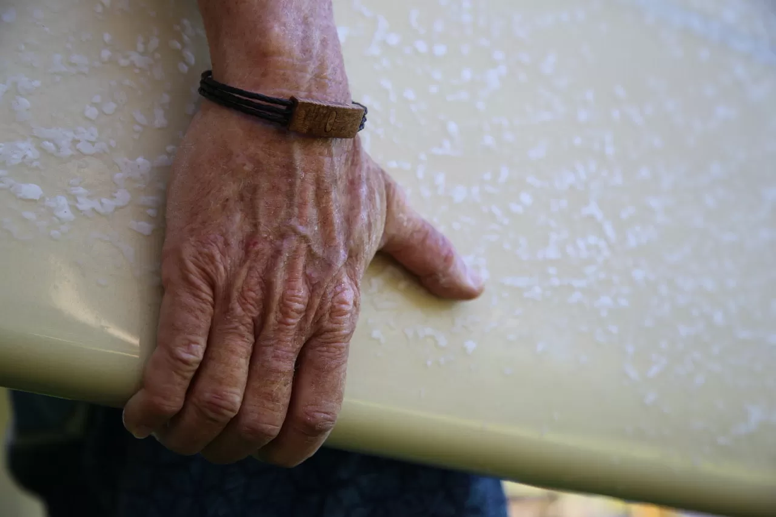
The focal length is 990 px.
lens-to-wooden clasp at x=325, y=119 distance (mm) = 394
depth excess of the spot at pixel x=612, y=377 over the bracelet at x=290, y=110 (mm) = 126
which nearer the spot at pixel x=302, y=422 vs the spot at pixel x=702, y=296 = spot at pixel x=302, y=422
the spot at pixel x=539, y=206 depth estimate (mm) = 515
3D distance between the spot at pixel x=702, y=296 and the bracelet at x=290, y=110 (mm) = 290
